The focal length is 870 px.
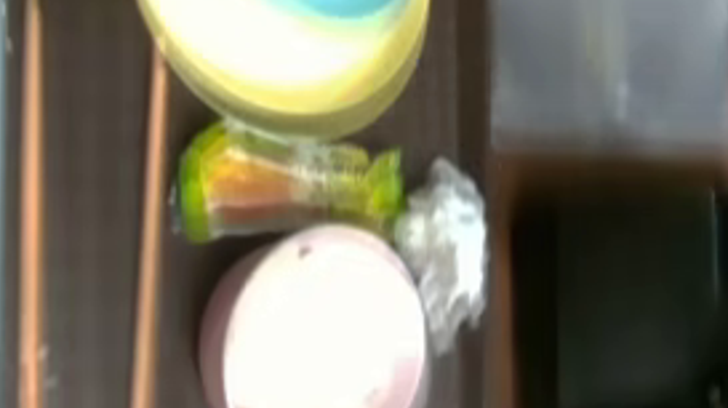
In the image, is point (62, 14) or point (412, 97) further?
point (412, 97)

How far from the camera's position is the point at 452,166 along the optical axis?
530 mm

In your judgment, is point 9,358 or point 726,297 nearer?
point 9,358

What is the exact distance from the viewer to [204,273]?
0.424 metres

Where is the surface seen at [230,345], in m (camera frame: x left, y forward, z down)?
(0.065, 0.418, 0.068)

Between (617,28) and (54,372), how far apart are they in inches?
18.09

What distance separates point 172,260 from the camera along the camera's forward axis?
41.3 centimetres

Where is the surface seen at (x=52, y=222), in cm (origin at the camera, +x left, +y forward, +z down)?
(13.7, 37.5, 0.8)

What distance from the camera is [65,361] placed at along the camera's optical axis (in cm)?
38.0

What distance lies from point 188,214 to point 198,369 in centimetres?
7.6

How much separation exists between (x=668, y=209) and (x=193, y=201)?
1.313ft

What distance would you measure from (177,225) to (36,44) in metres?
0.105

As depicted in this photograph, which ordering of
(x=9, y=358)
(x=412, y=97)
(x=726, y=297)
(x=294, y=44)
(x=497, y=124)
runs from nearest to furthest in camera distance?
(x=9, y=358)
(x=294, y=44)
(x=412, y=97)
(x=497, y=124)
(x=726, y=297)

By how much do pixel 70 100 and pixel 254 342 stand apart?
0.147 m

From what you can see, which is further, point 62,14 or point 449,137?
point 449,137

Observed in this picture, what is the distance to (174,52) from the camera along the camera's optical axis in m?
0.410

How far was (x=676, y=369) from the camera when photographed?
674mm

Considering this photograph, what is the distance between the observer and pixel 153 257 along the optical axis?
407 mm

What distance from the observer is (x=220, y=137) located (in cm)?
42.4

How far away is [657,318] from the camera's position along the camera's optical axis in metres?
0.658

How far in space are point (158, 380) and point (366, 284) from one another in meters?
0.126

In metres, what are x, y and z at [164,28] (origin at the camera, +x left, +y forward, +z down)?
(0.094, 0.403, -0.082)

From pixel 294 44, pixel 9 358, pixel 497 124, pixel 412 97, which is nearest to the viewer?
pixel 9 358
